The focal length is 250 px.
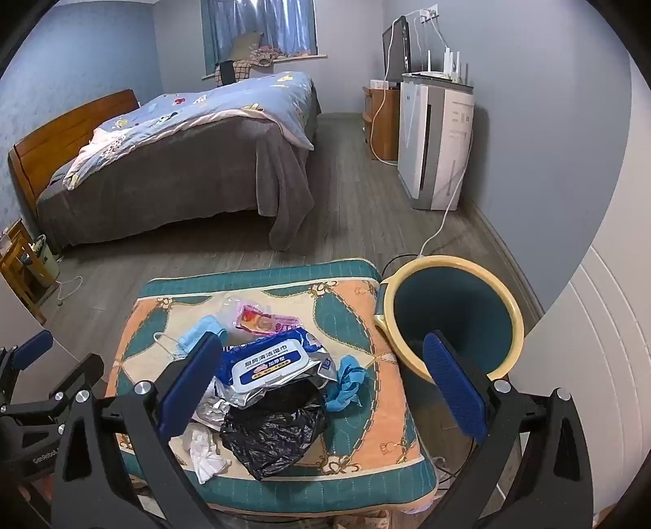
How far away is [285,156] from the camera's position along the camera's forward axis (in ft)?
2.60

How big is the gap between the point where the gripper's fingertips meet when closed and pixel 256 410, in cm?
21.5

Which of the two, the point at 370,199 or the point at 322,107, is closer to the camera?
the point at 370,199

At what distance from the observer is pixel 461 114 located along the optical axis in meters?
0.75

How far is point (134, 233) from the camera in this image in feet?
3.19

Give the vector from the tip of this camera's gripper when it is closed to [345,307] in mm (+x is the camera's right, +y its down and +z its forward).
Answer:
(38, 33, 288)

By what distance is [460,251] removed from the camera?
2.798 ft

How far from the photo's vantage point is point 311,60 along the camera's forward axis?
2.29 meters

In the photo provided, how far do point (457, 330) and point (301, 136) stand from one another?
30.09 inches

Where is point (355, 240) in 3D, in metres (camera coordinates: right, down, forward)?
(0.126, -0.097, 0.934)

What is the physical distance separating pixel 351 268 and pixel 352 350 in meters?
0.17

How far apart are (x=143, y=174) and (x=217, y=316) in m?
0.84

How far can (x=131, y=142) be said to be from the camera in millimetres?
740

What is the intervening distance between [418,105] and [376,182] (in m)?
0.55

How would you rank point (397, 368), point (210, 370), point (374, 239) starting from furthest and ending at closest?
point (374, 239) > point (397, 368) > point (210, 370)

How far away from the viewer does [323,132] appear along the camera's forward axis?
2.22 metres

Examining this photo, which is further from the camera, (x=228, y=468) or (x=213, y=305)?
(x=213, y=305)

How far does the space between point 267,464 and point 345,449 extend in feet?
0.32

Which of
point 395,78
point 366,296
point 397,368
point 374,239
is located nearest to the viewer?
point 397,368

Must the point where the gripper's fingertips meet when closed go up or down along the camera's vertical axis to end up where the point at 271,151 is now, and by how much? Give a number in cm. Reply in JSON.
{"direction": "up", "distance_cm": 39.8}

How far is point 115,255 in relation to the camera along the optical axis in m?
0.99

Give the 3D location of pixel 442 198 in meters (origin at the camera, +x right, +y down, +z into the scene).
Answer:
(0.550, -0.309, 1.021)

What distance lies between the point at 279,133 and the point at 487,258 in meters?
0.88

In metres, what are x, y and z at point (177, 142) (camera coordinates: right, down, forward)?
(-0.528, -0.453, 0.720)

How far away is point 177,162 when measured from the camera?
2.498 ft

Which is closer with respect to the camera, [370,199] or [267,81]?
[370,199]

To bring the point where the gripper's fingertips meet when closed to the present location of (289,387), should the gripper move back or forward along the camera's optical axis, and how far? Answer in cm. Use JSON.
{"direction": "forward", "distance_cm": 16.2}
